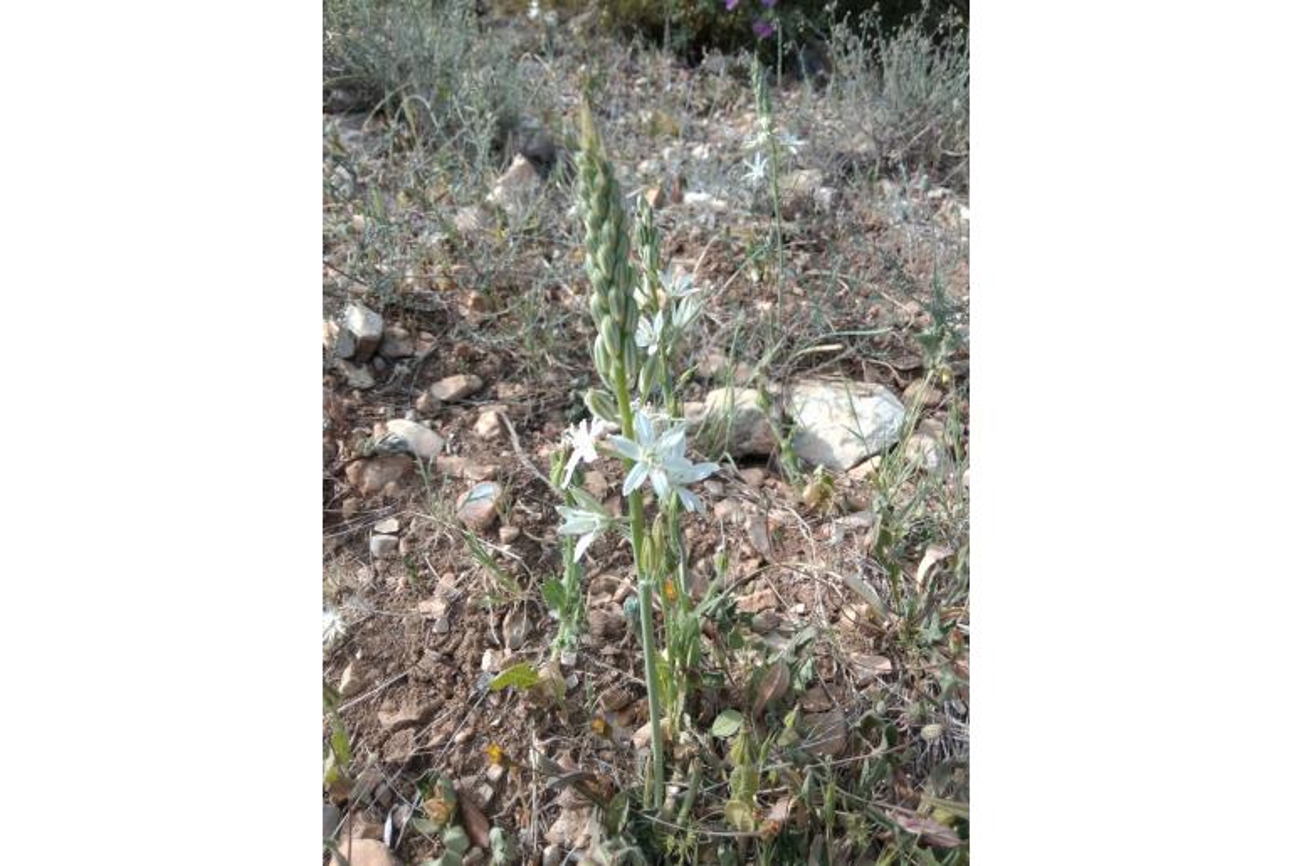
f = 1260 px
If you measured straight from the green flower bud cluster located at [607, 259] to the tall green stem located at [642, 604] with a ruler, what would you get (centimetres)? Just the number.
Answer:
21.2
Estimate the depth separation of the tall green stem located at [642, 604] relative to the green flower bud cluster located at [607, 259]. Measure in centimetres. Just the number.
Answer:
10.9
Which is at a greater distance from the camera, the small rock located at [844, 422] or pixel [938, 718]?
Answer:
small rock located at [844, 422]
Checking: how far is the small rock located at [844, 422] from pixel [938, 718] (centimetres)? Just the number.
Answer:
31.9
